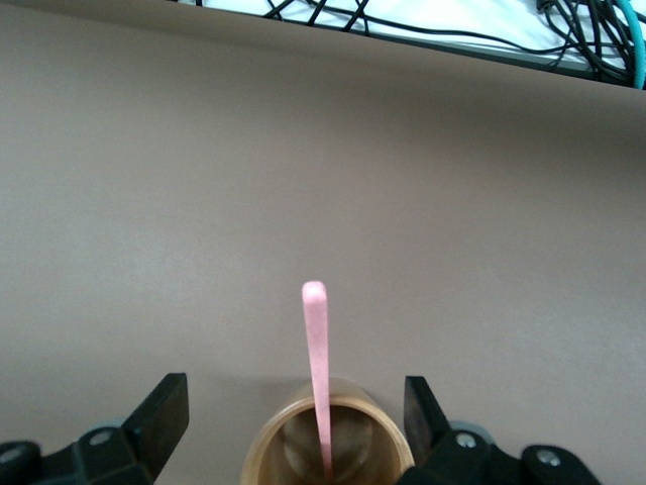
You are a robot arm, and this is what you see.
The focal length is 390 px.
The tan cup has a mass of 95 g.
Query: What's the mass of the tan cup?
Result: 95 g
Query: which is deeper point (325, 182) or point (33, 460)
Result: point (325, 182)
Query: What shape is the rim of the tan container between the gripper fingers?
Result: Round
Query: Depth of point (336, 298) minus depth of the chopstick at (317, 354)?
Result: 17cm
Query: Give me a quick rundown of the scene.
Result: A tan cup with a pink stick-like utensil standing in it sits at the bottom of the view, with black gripper parts on either side. The surface behind it is plain greyish-beige and mostly empty. Black cables and a teal one are visible past its far edge at the top.
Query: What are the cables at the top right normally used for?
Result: Carrying power or data
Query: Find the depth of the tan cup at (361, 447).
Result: 29cm
